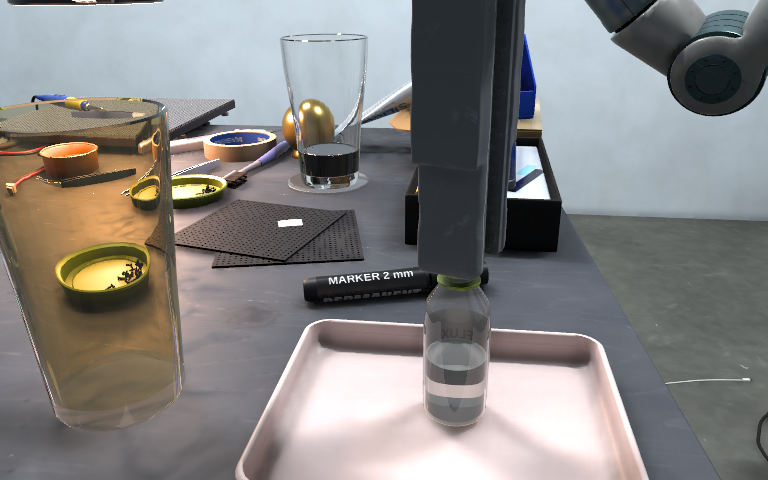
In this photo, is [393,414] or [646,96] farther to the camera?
[646,96]

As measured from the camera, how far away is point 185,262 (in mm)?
455

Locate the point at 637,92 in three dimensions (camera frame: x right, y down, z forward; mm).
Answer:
(1007, -586, 2534)

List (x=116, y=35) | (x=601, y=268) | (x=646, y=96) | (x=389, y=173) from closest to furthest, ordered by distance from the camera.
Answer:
1. (x=389, y=173)
2. (x=601, y=268)
3. (x=646, y=96)
4. (x=116, y=35)

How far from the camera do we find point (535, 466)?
0.840 ft

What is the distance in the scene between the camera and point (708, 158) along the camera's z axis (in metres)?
2.591

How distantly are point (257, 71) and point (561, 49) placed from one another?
1.252 meters

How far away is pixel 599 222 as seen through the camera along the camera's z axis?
265.6 centimetres

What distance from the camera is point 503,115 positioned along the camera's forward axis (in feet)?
0.793

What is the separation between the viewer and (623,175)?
2.663 meters

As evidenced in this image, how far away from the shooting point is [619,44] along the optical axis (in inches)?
30.43

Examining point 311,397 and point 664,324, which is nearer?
point 311,397

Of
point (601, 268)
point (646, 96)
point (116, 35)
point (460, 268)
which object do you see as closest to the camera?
point (460, 268)

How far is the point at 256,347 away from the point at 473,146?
0.189 m

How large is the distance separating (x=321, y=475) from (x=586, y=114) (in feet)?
8.398

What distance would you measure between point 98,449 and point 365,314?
16.2 centimetres

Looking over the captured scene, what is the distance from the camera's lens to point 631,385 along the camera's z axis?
1.023 feet

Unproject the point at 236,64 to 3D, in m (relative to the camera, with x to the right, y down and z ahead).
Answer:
(-0.626, -0.745, 2.709)

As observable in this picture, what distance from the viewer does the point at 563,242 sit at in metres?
0.483

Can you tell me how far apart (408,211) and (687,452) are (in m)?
0.256

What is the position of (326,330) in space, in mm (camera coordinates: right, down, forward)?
(-31, 48, 340)

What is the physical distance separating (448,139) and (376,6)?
2495 millimetres

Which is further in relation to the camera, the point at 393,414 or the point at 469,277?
the point at 393,414
